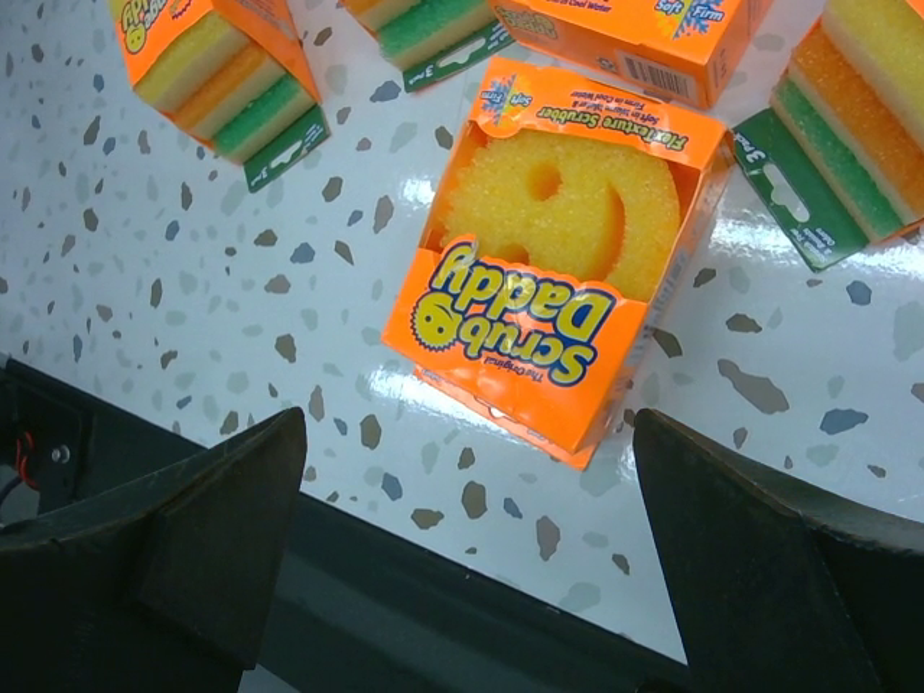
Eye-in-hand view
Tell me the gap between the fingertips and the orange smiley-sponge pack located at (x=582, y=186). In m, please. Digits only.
0.119
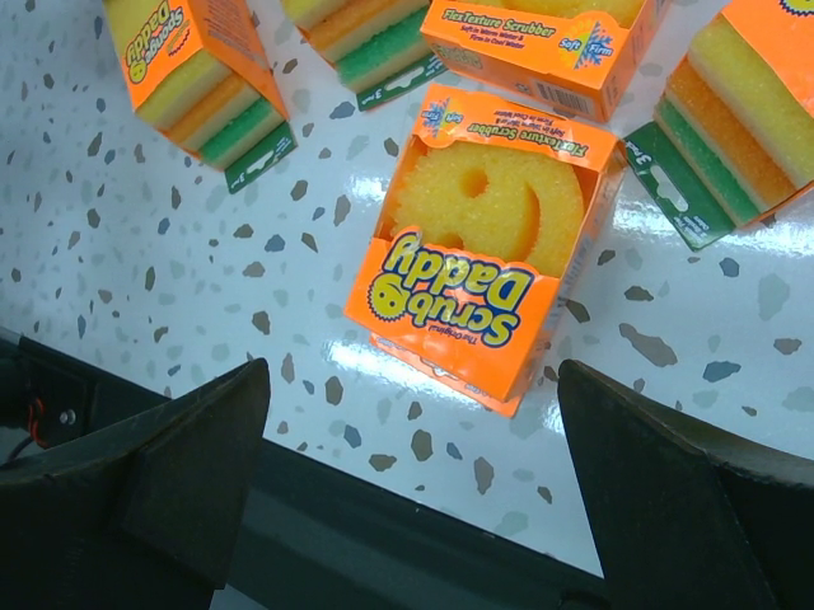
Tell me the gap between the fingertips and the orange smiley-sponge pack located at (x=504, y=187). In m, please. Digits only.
0.130
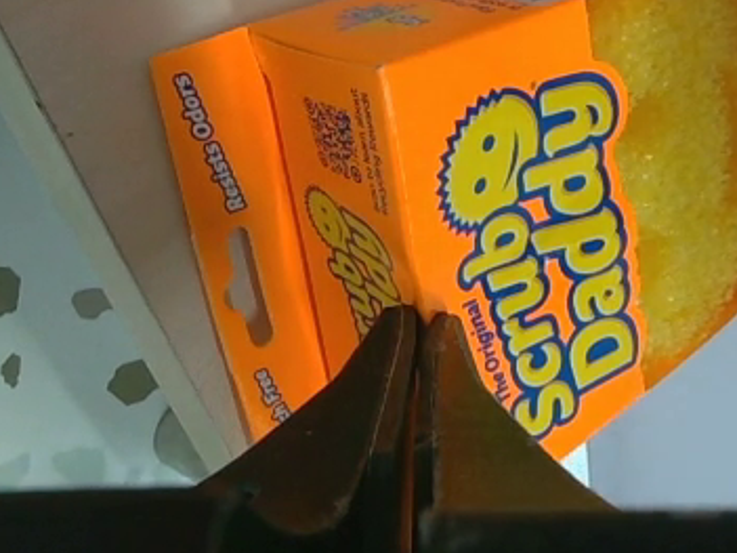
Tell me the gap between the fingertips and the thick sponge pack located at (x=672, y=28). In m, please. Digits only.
0.080
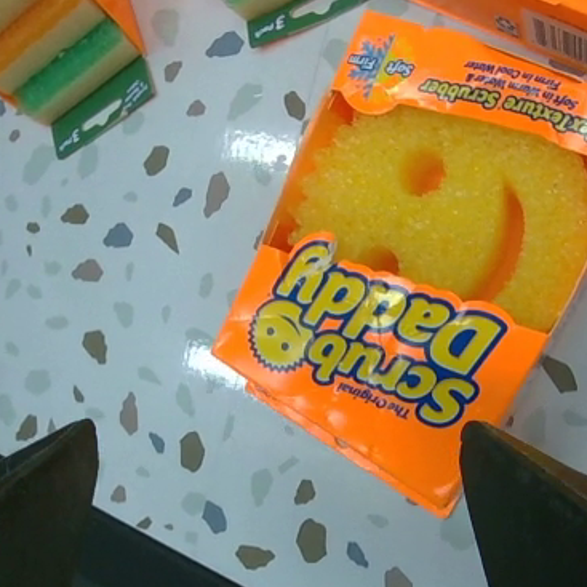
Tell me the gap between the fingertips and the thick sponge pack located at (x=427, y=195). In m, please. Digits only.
0.102
